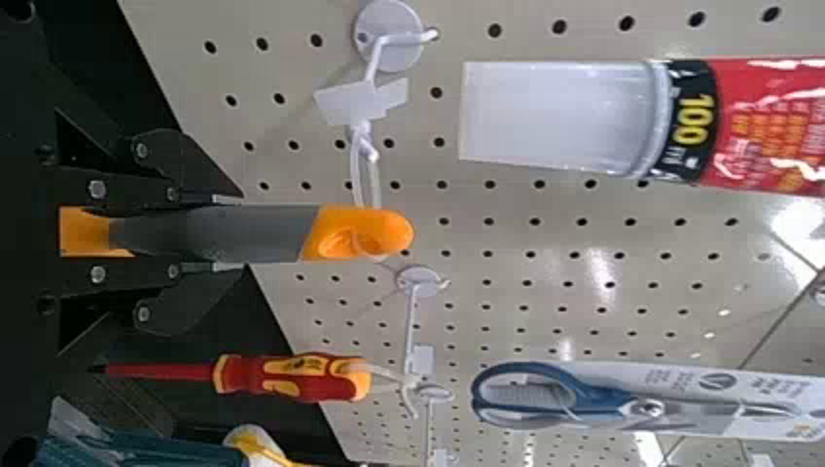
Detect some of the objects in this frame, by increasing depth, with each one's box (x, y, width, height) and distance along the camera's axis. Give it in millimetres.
1. blue-handled scissors: [471, 362, 194, 68]; 241 mm
2. white hook: [397, 267, 52, 107]; 315 mm

